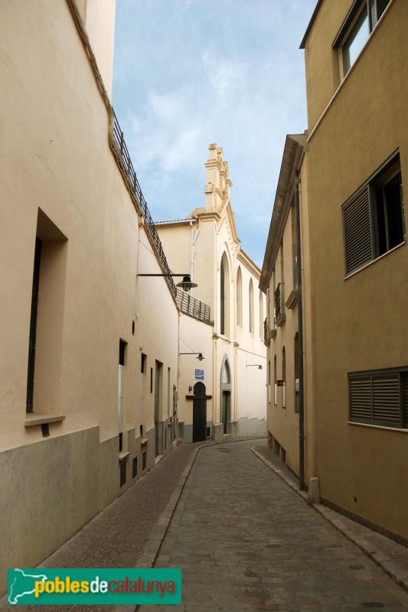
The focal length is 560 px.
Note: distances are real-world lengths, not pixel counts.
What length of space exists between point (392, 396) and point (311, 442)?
3061 mm

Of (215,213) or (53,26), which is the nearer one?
(53,26)

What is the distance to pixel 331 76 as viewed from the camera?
30.8 ft

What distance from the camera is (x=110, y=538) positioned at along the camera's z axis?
6.51 metres

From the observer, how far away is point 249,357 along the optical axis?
37312mm

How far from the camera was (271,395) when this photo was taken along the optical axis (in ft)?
69.7

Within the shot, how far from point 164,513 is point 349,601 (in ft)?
13.1

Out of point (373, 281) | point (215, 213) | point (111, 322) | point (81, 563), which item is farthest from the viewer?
point (215, 213)

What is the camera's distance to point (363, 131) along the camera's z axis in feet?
25.5

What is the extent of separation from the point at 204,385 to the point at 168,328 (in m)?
8.95

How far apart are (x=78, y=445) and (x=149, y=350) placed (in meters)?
7.72

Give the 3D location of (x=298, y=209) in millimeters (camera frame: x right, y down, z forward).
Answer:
(1887, -1910, 11102)

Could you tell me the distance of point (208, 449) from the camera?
2202 centimetres

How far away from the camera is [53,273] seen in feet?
21.1

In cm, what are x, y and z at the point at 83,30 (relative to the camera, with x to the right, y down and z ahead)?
(-149, -341, 690)

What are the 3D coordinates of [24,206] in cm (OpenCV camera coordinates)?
(-159, -89, 496)

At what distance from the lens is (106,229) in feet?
29.2

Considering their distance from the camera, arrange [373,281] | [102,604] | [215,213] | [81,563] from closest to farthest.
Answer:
[102,604], [81,563], [373,281], [215,213]

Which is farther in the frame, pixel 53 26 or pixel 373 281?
pixel 373 281

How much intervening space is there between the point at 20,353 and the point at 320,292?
585 cm

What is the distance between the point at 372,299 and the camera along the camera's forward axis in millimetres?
7367

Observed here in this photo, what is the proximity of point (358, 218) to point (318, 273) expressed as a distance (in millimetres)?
1740

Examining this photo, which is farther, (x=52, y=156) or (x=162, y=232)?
(x=162, y=232)
